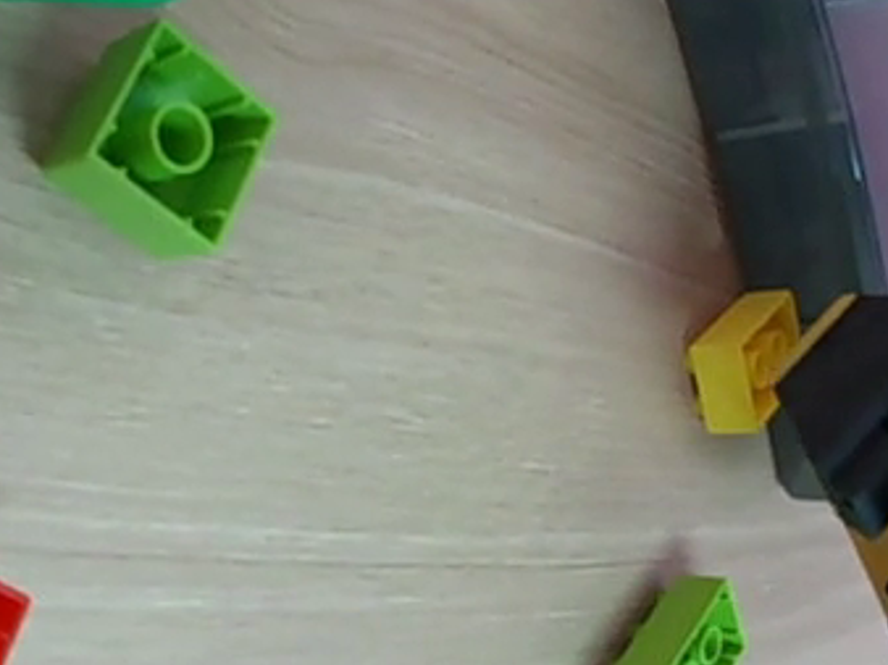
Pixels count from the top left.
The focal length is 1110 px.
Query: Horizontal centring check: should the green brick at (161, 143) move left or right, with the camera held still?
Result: right
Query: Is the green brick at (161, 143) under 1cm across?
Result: no
